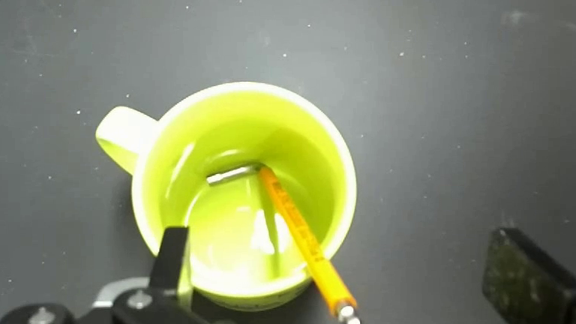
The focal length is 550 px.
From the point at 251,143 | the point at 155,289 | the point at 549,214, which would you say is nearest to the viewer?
the point at 155,289

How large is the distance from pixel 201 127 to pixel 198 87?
98 mm

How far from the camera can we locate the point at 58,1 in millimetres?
346

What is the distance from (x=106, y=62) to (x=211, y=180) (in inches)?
4.16

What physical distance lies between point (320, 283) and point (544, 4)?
26.4 centimetres

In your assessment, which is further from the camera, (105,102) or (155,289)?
(105,102)

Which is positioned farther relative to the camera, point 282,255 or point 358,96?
point 358,96

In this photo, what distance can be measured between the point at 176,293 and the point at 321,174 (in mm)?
133

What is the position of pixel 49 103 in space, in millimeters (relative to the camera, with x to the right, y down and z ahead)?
(-145, -36, 323)

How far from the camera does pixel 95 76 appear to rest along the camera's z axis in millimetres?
330

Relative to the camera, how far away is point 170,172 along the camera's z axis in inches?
9.55

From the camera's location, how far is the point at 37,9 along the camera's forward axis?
1.128ft

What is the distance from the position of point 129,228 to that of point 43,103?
96 mm

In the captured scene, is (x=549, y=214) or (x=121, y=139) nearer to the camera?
(x=121, y=139)

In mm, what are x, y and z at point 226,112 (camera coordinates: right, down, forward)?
(-27, -21, 236)

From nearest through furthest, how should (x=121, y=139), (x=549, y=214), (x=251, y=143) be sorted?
(x=121, y=139) → (x=251, y=143) → (x=549, y=214)

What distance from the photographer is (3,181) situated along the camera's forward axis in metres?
0.307

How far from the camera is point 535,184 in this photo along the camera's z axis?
0.316 metres

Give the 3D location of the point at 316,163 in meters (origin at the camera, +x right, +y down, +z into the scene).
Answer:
(0.012, 0.001, 0.247)

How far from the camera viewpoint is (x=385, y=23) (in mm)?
346

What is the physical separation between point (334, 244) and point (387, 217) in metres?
0.110

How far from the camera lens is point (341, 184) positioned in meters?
0.217

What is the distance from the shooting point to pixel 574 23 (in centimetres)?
35.0
